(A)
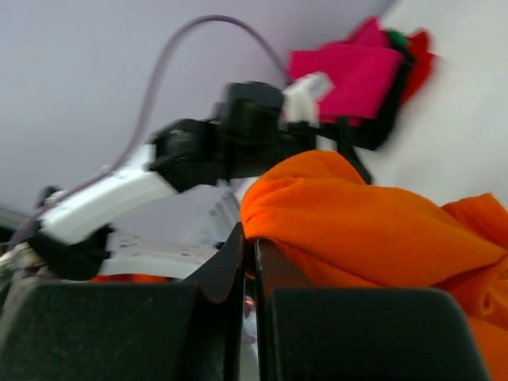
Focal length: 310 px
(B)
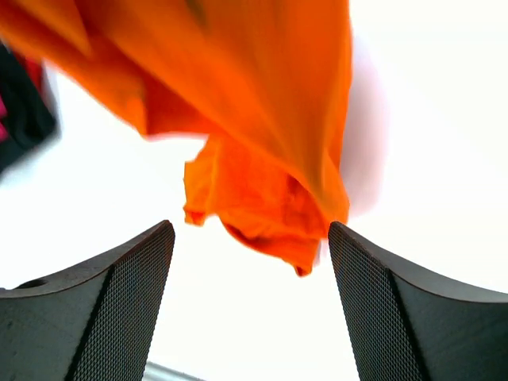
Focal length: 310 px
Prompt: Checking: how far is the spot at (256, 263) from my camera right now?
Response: about 12.5 inches

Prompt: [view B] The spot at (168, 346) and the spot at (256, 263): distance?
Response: about 7.1 inches

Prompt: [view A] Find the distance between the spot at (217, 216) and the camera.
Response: about 36.2 inches

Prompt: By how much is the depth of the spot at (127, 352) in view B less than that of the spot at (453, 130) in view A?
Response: 17.4 inches

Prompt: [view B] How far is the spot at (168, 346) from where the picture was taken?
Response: about 15.3 inches

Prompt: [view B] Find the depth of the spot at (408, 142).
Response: about 9.5 inches

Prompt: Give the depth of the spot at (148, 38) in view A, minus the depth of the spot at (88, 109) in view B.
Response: 7.1 inches

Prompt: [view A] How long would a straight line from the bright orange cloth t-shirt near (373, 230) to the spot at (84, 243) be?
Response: about 16.7 inches

